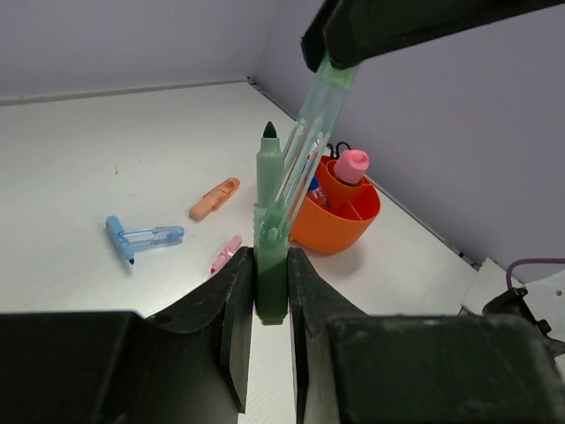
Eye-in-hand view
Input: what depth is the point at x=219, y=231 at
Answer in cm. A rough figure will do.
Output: 50 cm or so.
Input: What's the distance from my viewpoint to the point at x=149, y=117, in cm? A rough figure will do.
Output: It's 63 cm away.
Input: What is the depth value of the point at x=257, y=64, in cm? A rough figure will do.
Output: Somewhere near 92 cm.
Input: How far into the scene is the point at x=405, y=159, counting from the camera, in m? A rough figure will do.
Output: Around 0.75 m.
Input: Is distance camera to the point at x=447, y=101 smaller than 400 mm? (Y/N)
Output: N
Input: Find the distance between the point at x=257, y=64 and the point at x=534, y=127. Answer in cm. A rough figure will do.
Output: 65 cm
